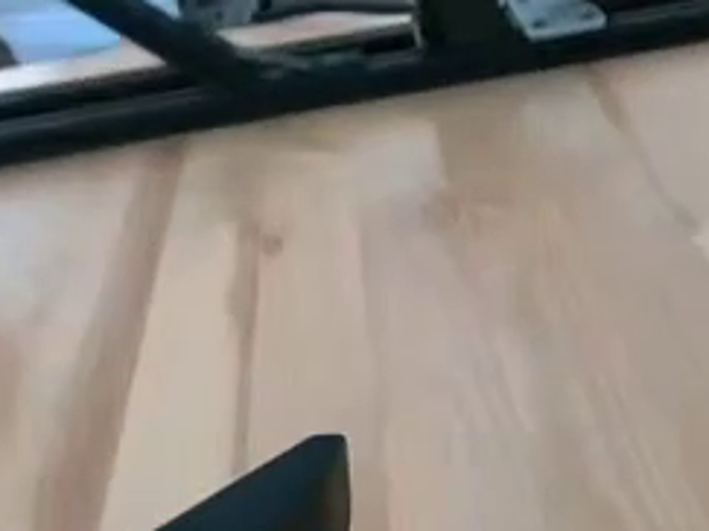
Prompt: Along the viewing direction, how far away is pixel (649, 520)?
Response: 27 cm

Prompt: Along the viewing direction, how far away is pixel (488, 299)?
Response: 38 cm

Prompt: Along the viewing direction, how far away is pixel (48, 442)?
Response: 36 cm

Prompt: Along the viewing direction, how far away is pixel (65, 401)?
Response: 38 cm

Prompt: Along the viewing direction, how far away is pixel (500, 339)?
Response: 36 cm

